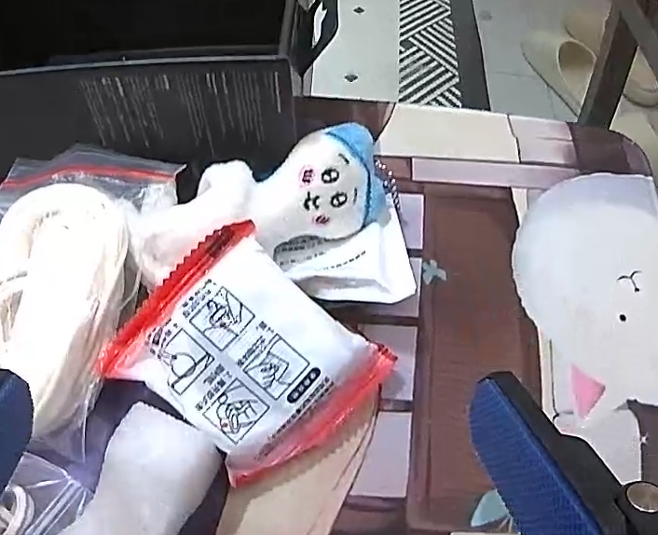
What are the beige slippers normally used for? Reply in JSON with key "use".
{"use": "wearing on the feet, usually indoors"}
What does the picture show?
A gripper's blue-padded jaws reach over a cartoon-patterned table holding a red-edged white packet, a white plush toy with a blue top, a coiled white cord in a plastic bag and a black box.
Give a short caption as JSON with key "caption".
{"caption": "Assorted small items on a cartoon-patterned tabletop beside a black box"}
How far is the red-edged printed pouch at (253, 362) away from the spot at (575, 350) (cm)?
11.6
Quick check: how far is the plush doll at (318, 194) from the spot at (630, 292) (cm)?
12.9
